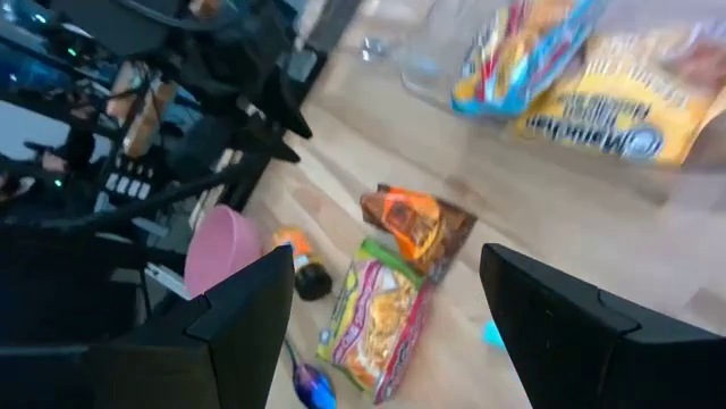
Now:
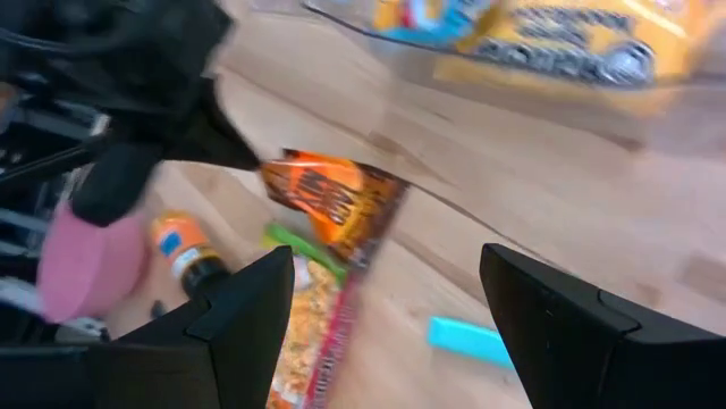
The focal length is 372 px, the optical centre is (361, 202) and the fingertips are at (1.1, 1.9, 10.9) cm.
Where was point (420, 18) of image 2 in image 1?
[490, 97]
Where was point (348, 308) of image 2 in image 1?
[423, 309]
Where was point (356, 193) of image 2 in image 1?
[434, 222]
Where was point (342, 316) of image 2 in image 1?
[417, 315]
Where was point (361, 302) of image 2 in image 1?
[432, 306]
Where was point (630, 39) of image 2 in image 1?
[644, 123]
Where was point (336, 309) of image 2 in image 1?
[413, 309]
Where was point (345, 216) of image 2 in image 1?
[424, 239]
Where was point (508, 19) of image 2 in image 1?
[555, 101]
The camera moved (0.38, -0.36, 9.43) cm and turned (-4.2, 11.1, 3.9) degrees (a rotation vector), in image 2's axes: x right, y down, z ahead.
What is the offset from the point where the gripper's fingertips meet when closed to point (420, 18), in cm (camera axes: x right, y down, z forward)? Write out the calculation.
In image 1: (490, 97)
Lens distortion: small
Corrected for the turn = (490, 97) rotated by (4.2, -11.1, -3.9) degrees = (407, 66)
Disparity in y = 66 − 18 = 48 px
Pixels from centre = 66 − 202 = -136 px
Depth = (focal length × move down − pixels from centre × move ahead) ÷ disparity = (372 × (-0.36) − (-136) × 9.43) ÷ 48 = (-133.92 − (-1282.48)) ÷ 48 = 1148.56 ÷ 48 = 23.9 cm
Right of the camera ≈ 3.9 cm
Down from the camera ≈ -11.9 cm
From the fingertips = (right, down, depth) − fingertips = (3.9, -11.9, 23.9) − (1.1, 1.9, 10.9) = (2.8, -13.8, 13.0) cm
Between the fingers? no
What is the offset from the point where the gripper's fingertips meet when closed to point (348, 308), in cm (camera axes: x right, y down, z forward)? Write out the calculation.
In image 1: (423, 309)
Lens distortion: small
Corrected for the turn = (423, 309) rotated by (4.2, -11.1, -3.9) degrees = (356, 277)
Disparity in y = 277 − 308 = -31 px
Pixels from centre = 277 − 202 = 75 px
Depth = (focal length × move down − pixels from centre × move ahead) ÷ disparity = (372 × (-0.36) − 75 × 9.43) ÷ (-31) = (-133.92 − 707.25) ÷ (-31) = -841.17 ÷ (-31) = 27.1 cm
Right of the camera = (x − centre x) × depth ÷ focal length = (348 − 361) × 27.1 ÷ 372 = -0.9 cm
Down from the camera = (y − centre y) × depth ÷ focal length = (308 − 202) × 27.1 ÷ 372 = 7.7 cm
From the fingertips = (right, down, depth) − fingertips = (-0.9, 7.7, 27.1) − (1.1, 1.9, 10.9) = (-2.0, 5.8, 16.2) cm
Between the fingers? no
